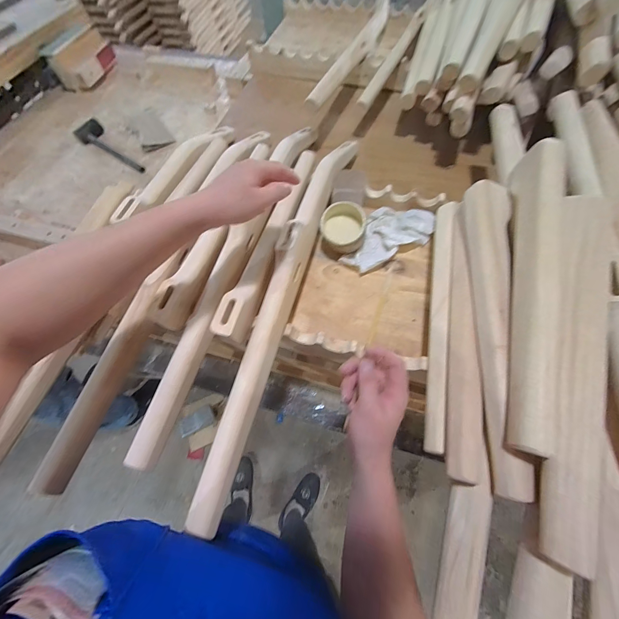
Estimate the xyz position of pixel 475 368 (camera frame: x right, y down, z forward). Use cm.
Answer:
(19.9, 7.1, 33.6)

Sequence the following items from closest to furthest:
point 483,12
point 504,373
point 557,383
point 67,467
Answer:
point 557,383 < point 504,373 < point 67,467 < point 483,12

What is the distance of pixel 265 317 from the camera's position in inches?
15.87

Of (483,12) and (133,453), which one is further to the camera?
(483,12)

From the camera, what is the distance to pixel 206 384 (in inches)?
25.50

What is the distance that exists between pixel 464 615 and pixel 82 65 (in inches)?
72.87

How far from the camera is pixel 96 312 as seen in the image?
0.266 m

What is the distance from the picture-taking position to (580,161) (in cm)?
42.0

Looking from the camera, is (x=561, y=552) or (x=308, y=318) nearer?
(x=561, y=552)

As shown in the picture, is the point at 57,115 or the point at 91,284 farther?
the point at 57,115

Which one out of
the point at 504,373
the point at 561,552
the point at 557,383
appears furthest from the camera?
the point at 504,373

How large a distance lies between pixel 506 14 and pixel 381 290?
0.574 meters

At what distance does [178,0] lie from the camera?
72.18 inches

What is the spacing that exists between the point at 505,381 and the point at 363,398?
0.159 metres

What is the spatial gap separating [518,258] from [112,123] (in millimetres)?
1382

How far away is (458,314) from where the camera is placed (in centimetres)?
37.8

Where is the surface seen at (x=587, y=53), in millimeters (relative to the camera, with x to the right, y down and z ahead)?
(477, -439, 479)

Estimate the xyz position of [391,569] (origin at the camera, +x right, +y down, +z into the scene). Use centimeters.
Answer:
(8.3, 26.3, 28.3)

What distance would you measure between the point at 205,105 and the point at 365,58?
2.041 feet

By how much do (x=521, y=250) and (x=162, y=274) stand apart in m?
0.512

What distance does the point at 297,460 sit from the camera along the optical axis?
3.978 ft

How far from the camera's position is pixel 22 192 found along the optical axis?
2.993ft

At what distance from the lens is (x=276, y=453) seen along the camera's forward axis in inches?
49.01
